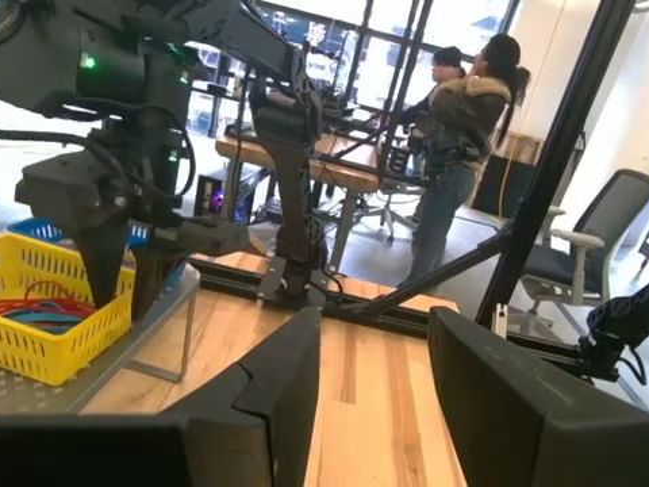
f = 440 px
From the viewpoint of this photo, point [93, 71] is 26.9 cm away.
The vector from point [93, 71] to point [392, 227] has a length of 367.1 cm.
The range from the camera to point [642, 29] is 418.8 cm.
In this image, the depth of point [392, 227] is roughly 386.3 cm.
The depth of point [50, 282] minus the depth of point [45, 195] comes out to 11.2 cm.
